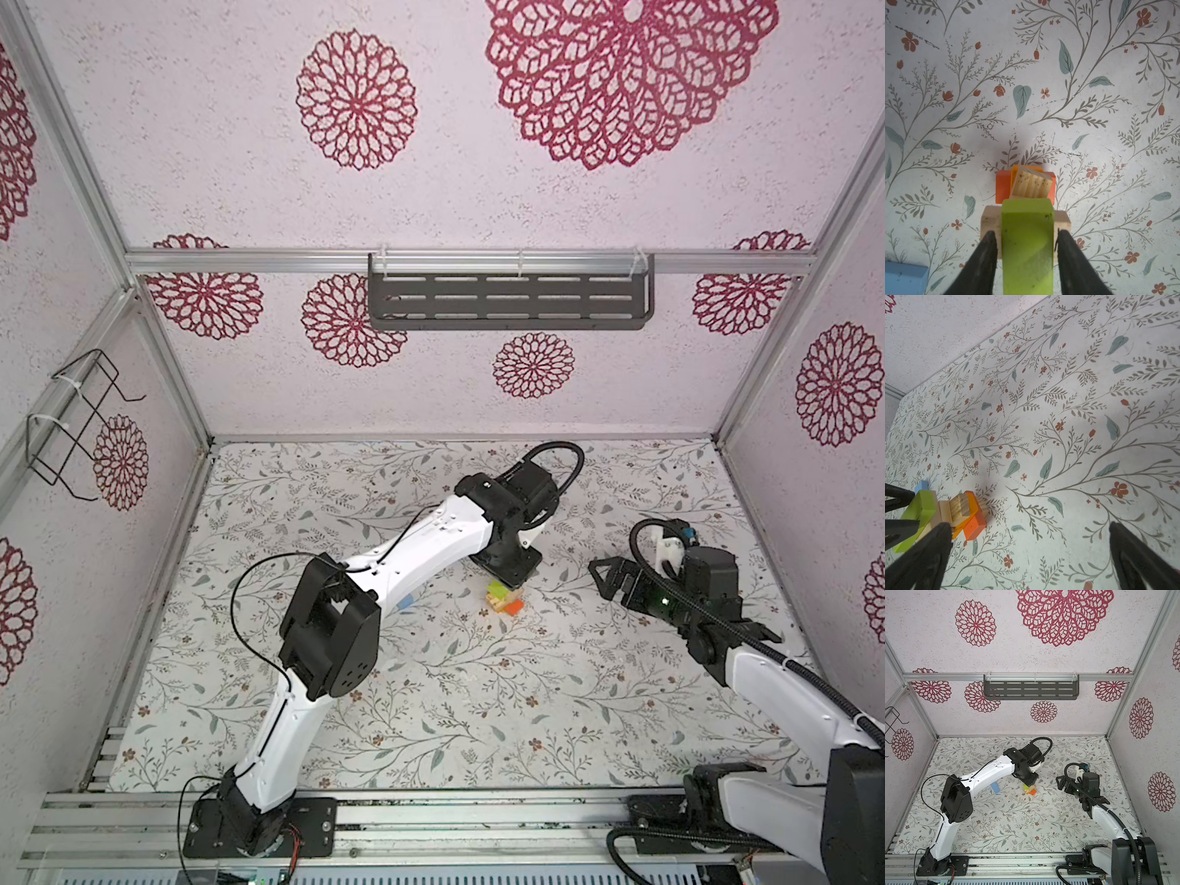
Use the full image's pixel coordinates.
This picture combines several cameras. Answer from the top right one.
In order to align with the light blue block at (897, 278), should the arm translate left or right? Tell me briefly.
Easy: left.
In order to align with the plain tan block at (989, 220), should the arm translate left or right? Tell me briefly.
Easy: left.
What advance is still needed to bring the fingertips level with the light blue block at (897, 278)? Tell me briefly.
Still 49 millimetres.
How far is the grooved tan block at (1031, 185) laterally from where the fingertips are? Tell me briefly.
Roughly 3 millimetres to the right.
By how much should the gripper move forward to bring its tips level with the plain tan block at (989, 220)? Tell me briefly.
Roughly 14 millimetres ahead of the tips.
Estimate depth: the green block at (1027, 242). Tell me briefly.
92 millimetres, roughly.
